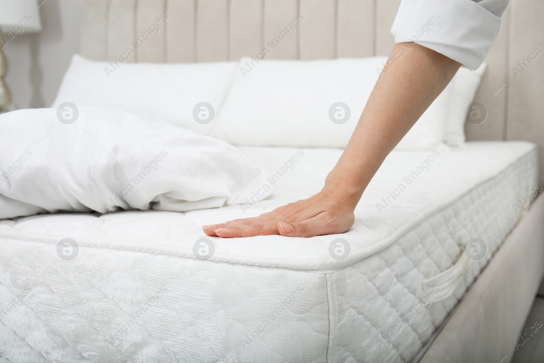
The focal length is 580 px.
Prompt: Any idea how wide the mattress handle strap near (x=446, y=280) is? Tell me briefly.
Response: 0.03 m wide.

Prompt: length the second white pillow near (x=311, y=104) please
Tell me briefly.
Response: About 0.64 m.

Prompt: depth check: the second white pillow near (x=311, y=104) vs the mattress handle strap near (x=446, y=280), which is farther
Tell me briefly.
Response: The second white pillow.

